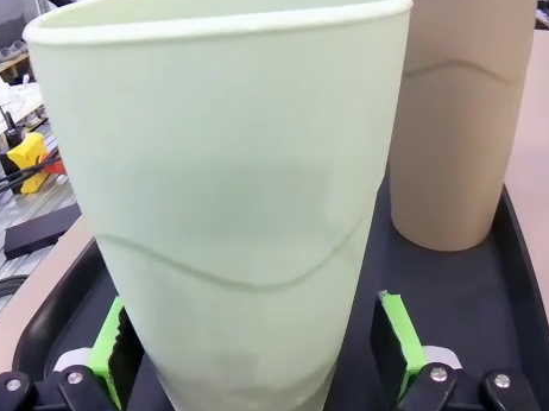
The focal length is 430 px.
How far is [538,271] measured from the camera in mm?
219

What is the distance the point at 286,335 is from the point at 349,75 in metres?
0.060

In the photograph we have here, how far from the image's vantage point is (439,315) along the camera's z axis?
0.203 meters

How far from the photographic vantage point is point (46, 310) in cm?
21.5

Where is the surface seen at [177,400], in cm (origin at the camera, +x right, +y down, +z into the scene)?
(-3.0, 6.3, 12.8)

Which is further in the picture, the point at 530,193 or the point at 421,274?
the point at 530,193

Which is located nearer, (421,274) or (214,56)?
(214,56)

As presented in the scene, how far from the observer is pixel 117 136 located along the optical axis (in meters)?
0.063

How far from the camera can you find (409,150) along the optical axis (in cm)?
21.4

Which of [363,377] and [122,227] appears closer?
[122,227]

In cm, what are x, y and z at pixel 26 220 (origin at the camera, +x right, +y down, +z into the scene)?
(-37.3, 2.6, 58.2)

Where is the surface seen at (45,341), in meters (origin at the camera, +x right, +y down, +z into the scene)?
(-0.123, 0.075, 0.205)

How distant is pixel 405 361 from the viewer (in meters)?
0.104

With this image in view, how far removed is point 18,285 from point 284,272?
474 mm

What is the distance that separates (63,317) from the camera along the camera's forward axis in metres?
0.220

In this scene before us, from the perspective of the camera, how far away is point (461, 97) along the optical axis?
0.581ft

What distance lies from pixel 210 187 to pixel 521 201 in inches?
10.87

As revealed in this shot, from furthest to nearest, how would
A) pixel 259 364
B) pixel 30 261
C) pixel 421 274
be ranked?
1. pixel 30 261
2. pixel 421 274
3. pixel 259 364

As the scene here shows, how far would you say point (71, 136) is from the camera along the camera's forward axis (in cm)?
6.8

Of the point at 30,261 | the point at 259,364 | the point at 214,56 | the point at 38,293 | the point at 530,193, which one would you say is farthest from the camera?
the point at 30,261

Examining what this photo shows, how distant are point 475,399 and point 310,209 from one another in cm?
6.5
